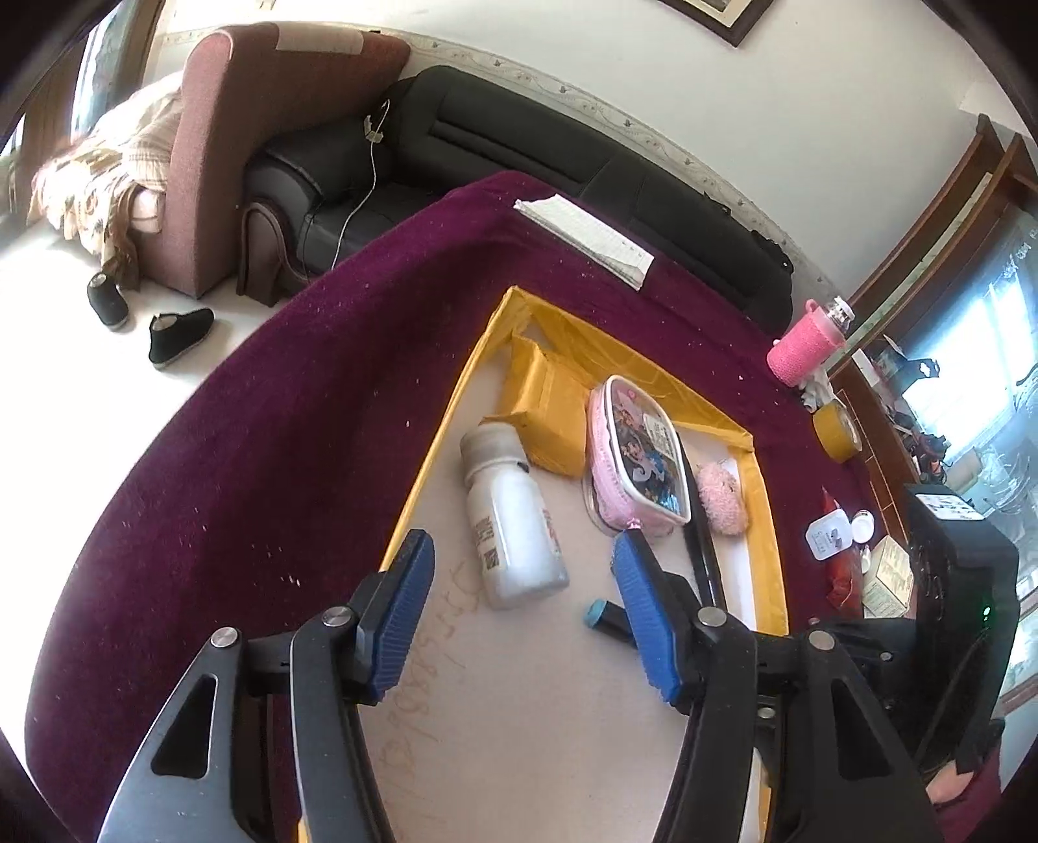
For a time-of-flight sensor at the lens, would the tape roll or the white bottle near x=513, y=534 return its echo later? Pick the white bottle near x=513, y=534 or the tape roll.
a. the white bottle
b. the tape roll
=> b.
A scan reads the image's pixels row by row starting from the top. Which does it reach first, the white bottle near x=513, y=534 or the pink knitted bottle near x=809, y=344?
a. the white bottle
b. the pink knitted bottle
=> b.
Which side edge, right or left, would the tape roll leave the frame through if it took the longest horizontal path out?
a. left
b. right
=> a.
Would pulling the tape roll to the right bring it closer to the centre of the photo?
a. yes
b. no
=> b.
Which way, left or right, should the view swing so the shot moves off the white bottle near x=513, y=534 and onto the pink knitted bottle near x=809, y=344?
a. left
b. right
=> b.
If the left arm grips the white bottle near x=513, y=534 across its width and the right arm grips the pink knitted bottle near x=809, y=344 the same way, which arm's gripper is open narrower, left arm or right arm?
a. left arm
b. right arm
=> a.
